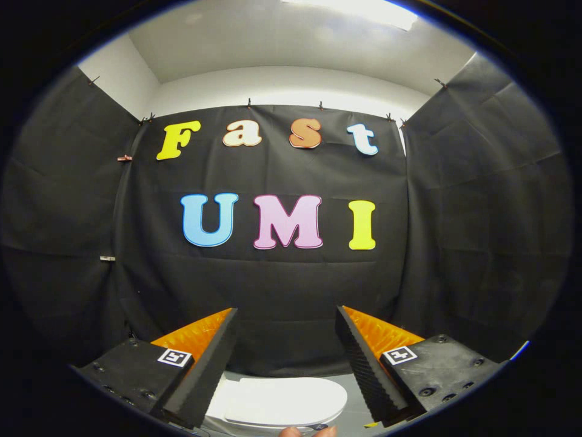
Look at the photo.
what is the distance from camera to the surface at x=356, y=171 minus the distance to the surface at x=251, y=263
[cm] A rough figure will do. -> 18 centimetres.
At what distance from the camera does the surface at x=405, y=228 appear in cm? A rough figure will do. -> Estimated at 107 centimetres.
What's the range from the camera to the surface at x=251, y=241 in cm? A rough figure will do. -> Roughly 99 centimetres.
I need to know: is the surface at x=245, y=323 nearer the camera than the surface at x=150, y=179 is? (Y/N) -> Y.
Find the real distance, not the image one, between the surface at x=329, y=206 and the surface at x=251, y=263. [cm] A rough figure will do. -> Looks like 54 centimetres.
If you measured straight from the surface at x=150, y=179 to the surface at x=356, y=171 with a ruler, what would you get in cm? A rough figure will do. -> I'd say 135 centimetres.
